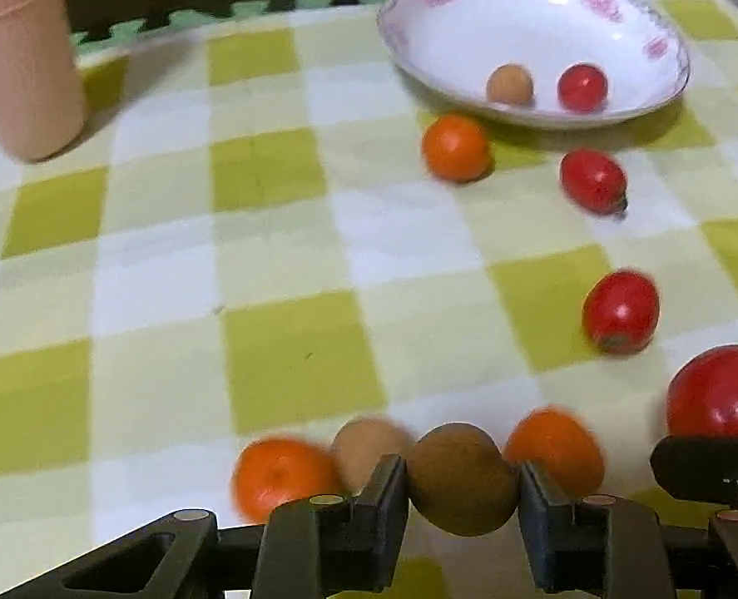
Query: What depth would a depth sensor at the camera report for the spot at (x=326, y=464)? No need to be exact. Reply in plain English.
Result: I'd say 19 cm.
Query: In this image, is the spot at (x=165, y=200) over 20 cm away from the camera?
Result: yep
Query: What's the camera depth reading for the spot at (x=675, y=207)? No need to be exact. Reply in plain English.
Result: About 28 cm from the camera.
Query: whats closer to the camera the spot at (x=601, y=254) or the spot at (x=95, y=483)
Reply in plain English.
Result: The nearer one is the spot at (x=95, y=483).
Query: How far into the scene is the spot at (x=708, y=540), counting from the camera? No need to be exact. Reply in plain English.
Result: Roughly 8 cm.
